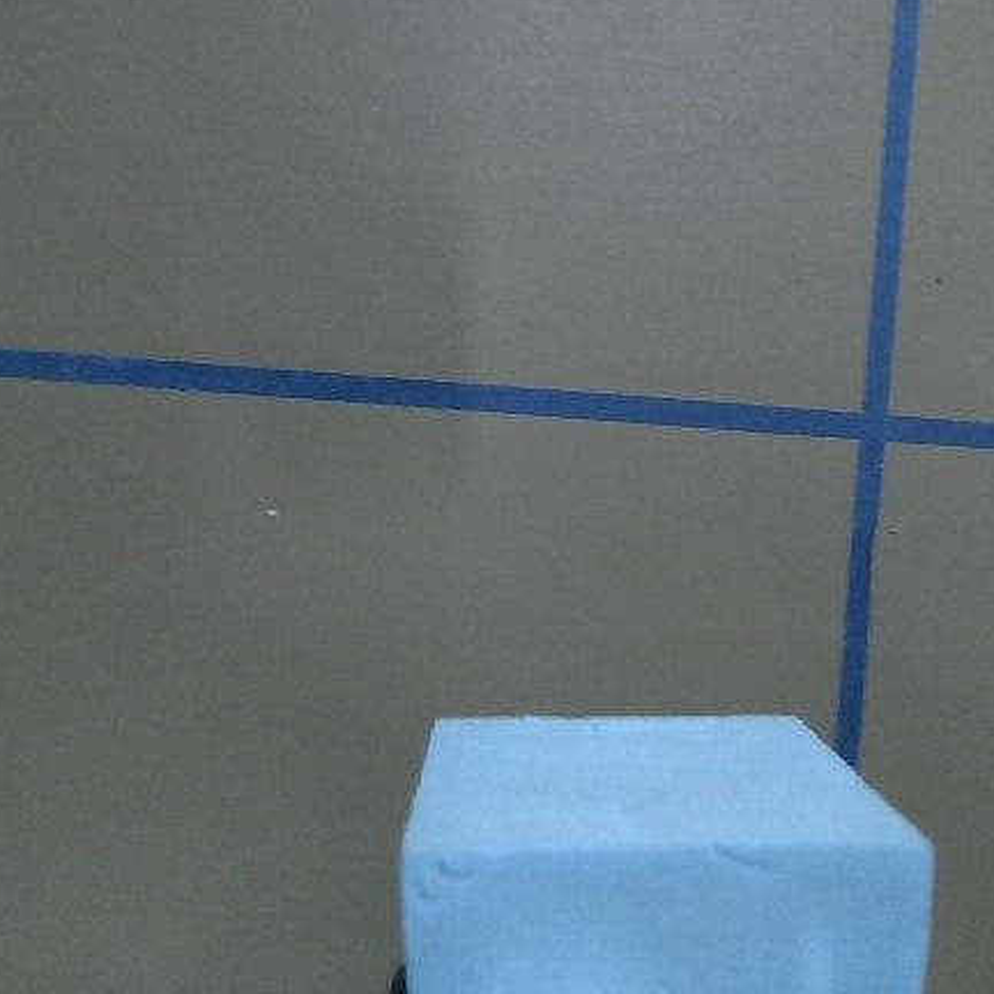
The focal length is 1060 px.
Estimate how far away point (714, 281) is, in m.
0.39
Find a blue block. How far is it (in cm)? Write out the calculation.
Pixel: (590, 854)
Opposite edges: (403, 854), (930, 854)
Span in pixels = 930 - 403 = 527 px
Real span ~ 6.1 cm
Distance from the camera = focal length * real span / span in pixels = 1060 * 6.1 / 527 = 12.3 cm
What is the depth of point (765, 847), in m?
0.12
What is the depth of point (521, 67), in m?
0.38
